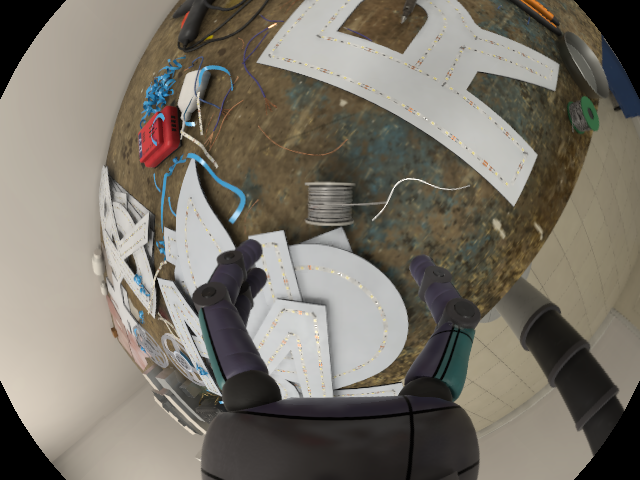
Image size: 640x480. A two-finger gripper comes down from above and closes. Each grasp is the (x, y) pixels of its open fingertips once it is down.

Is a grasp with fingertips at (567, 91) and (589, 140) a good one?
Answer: Yes

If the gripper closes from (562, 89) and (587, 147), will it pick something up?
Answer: Yes

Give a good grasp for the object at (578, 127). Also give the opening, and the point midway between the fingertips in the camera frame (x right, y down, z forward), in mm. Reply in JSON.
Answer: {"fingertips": [[569, 93], [586, 140]], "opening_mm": 66, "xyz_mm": [337, -160, 79]}

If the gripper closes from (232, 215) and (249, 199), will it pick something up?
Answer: No

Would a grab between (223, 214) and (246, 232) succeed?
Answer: No

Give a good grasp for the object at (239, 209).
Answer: [[229, 198], [253, 225]]

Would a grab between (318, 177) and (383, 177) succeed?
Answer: No

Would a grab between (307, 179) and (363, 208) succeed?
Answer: Yes

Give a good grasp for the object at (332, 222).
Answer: [[302, 201], [364, 202]]

